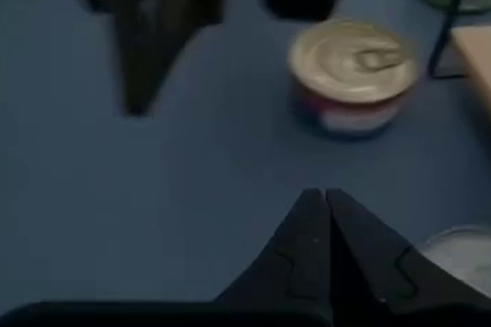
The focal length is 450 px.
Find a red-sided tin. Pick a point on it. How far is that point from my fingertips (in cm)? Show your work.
Where the fingertips would meet: at (320, 208), depth ≈ 10.9 cm
Red-sided tin: at (352, 61), depth ≈ 30.7 cm
Forward = object depth - fingertip depth = 30.7 - 10.9 = 19.8 cm
Right of the fingertips ≈ 4.1 cm
Down from the fingertips ≈ -6.6 cm
Straight-line distance = √(forward² + right² + down²) = √(19.8² + 4.1² + (-6.6)²) = 21.3 cm
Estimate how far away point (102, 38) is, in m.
0.375
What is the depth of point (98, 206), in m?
0.272
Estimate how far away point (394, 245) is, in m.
0.074
